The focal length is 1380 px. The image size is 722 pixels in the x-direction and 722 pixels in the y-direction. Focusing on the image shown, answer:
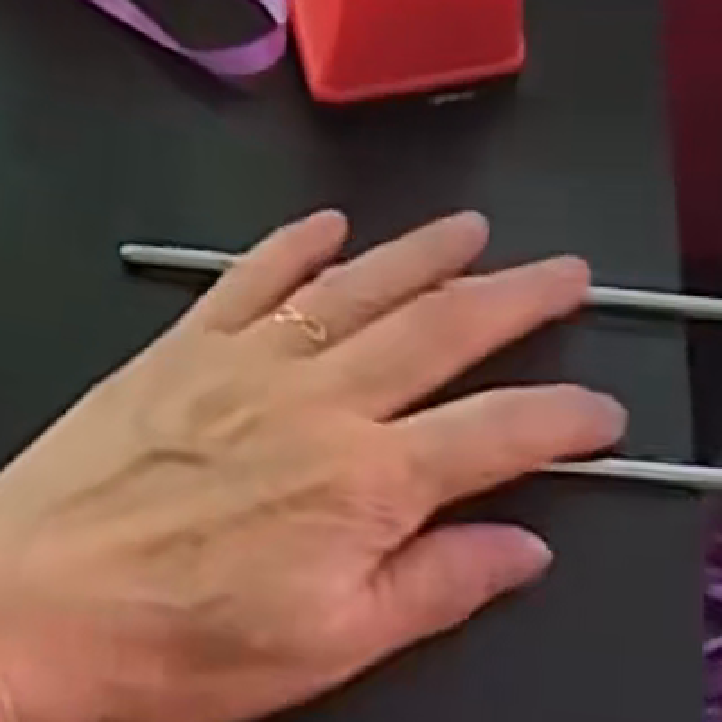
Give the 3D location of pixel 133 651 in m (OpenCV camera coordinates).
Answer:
(-0.045, 0.057, 0.275)

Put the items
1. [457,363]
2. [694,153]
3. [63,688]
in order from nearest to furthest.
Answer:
1. [63,688]
2. [457,363]
3. [694,153]

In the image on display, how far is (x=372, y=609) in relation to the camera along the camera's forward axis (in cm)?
29.7

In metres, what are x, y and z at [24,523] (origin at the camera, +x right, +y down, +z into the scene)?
(-0.068, 0.033, 0.277)

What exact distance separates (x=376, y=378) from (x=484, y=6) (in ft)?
0.376

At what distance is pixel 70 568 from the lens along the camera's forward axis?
0.271m

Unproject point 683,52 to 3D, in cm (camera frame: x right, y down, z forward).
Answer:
(13.1, -12.6, 57.5)

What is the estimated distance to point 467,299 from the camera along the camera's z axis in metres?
0.331

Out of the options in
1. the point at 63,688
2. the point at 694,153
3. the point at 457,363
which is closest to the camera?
the point at 63,688

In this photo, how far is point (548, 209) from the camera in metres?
0.488

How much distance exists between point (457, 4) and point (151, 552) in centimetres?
16.9

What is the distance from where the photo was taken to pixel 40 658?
26.8 cm

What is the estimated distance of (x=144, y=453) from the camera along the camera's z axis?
0.294 meters

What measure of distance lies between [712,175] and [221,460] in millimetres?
343

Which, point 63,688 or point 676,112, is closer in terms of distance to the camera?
point 63,688

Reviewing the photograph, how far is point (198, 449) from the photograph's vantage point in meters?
0.295

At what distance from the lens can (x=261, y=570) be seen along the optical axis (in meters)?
0.283

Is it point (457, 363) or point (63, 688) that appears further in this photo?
point (457, 363)

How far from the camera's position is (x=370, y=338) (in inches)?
12.56

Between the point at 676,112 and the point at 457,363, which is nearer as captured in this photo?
the point at 457,363

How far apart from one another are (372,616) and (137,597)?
0.174 ft

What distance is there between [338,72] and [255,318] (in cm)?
8.2

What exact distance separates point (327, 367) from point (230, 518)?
0.044 meters
